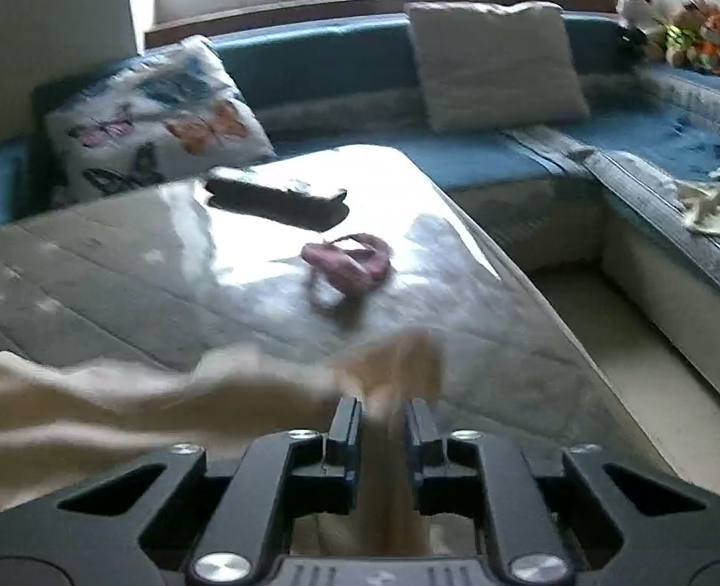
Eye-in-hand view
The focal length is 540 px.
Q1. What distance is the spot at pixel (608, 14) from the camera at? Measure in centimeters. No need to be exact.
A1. Approximately 194 centimeters

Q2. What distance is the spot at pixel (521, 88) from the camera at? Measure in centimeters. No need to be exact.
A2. Approximately 171 centimeters

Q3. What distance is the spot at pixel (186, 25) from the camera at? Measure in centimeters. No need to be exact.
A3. Approximately 194 centimeters

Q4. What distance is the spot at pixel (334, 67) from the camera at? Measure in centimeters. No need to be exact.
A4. Approximately 174 centimeters

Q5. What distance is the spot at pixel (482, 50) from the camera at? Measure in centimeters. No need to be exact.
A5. Approximately 169 centimeters

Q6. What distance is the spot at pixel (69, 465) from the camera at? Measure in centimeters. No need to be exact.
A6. Approximately 18 centimeters

